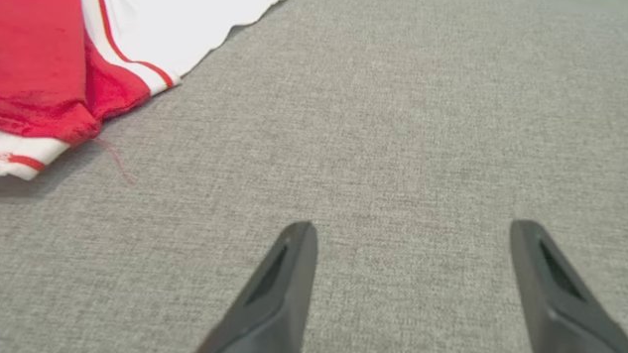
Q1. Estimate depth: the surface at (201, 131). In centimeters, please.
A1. 22 cm

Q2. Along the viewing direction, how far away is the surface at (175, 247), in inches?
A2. 7 in

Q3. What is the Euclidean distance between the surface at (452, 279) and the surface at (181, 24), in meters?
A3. 0.21 m

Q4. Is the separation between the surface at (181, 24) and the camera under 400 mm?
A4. Yes

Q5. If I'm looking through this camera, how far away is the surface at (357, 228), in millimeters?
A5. 171 mm

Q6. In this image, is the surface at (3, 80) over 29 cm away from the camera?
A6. No

